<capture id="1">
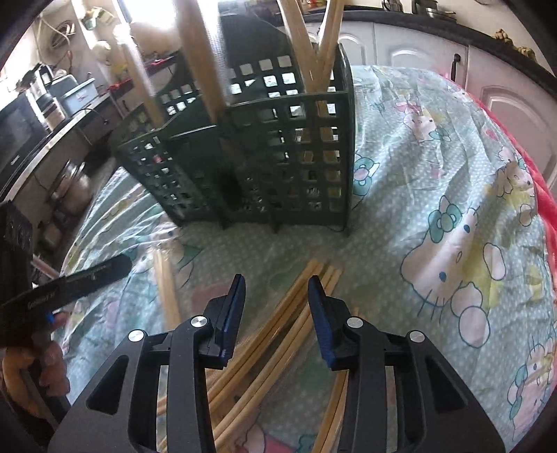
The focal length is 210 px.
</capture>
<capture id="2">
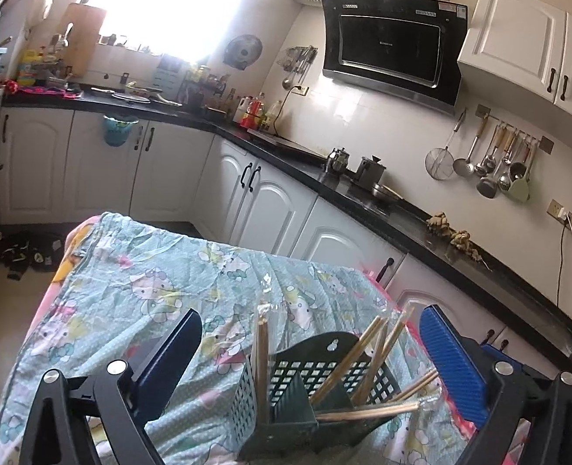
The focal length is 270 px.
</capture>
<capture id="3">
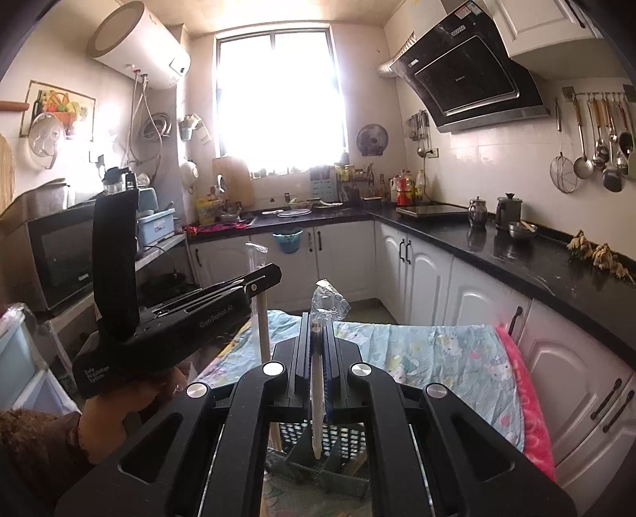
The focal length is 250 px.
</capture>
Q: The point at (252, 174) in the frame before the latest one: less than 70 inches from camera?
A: Yes.
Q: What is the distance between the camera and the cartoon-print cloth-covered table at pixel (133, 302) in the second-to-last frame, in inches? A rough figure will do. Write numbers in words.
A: Fifteen inches.
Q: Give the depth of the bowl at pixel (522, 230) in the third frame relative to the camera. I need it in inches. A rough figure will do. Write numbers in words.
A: Twenty-eight inches.
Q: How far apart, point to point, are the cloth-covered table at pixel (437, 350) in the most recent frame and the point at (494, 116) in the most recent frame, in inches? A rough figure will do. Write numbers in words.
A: Forty-six inches.
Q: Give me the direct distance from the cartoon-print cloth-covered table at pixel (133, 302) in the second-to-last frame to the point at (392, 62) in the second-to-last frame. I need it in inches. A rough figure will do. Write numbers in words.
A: Fifty-nine inches.
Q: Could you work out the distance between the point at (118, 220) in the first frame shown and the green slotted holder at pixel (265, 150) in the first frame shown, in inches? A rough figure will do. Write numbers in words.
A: Ten inches.
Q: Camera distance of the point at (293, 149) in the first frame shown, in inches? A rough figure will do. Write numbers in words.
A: Four inches.
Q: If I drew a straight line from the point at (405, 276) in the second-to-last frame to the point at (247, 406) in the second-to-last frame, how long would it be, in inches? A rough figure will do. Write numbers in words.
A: Twenty-seven inches.
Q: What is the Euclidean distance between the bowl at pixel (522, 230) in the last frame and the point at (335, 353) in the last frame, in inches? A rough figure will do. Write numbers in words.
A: Forty inches.
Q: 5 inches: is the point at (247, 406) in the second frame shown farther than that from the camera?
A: Yes.
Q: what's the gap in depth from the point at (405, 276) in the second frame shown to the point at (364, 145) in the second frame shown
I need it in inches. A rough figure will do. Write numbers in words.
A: Twenty-six inches.
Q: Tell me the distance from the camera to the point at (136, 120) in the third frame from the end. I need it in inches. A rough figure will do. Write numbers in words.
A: Six inches.
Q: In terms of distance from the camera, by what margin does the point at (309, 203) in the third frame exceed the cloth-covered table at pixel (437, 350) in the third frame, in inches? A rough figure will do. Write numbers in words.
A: Fifty-three inches.
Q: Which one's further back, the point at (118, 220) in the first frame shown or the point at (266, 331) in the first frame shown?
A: The point at (118, 220) in the first frame shown.
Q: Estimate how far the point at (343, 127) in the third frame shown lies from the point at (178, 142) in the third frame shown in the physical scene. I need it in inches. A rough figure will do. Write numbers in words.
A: Fifty-four inches.
